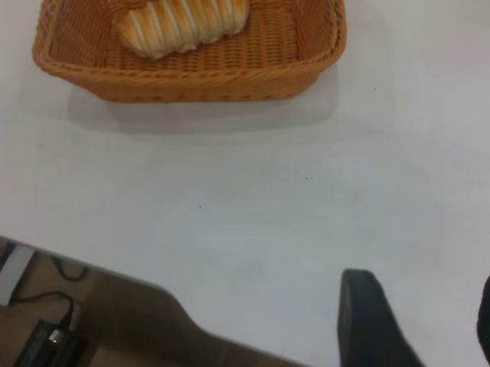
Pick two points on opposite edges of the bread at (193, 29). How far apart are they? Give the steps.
Physical span: about 12.9 cm
Opposite edges: (119, 29), (241, 29)
Span in the image = 241 - 119 = 122 px
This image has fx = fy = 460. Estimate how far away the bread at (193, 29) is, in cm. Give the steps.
Depth = focal length * physical span / span in the image = 460 * 12.9 / 122 = 48.6 cm
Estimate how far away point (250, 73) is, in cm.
41.4
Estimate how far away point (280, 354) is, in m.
0.39
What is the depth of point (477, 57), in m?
0.52
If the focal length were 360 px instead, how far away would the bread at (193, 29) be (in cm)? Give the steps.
Depth = focal length * physical span / span in the image = 360 * 12.9 / 122 = 38.1 cm
